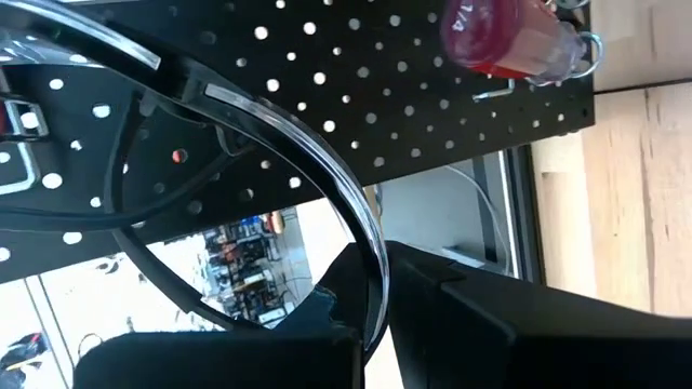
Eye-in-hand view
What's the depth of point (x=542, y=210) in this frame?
36.0 cm
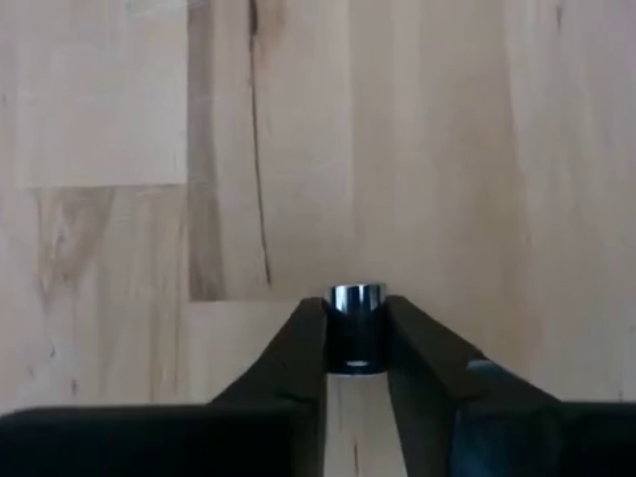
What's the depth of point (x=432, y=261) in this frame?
9.8 cm
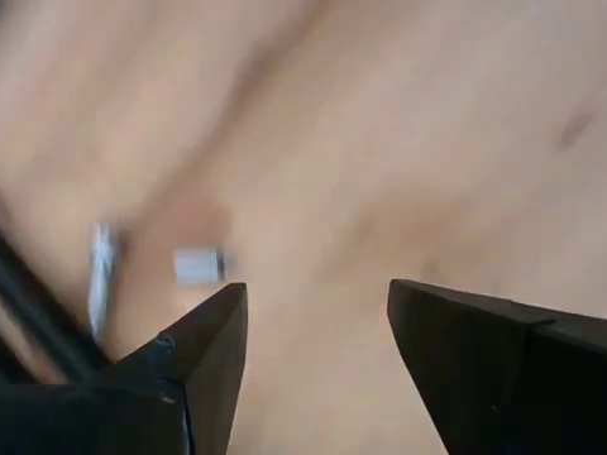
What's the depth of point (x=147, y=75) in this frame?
24.9 cm
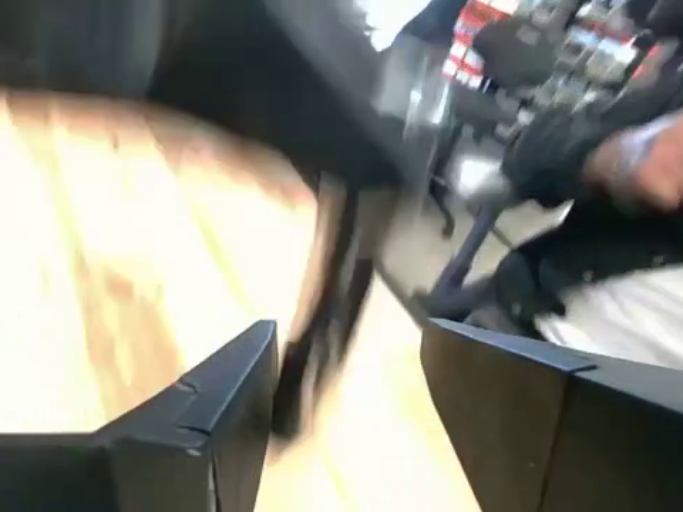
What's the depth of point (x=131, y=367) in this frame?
26.6 cm
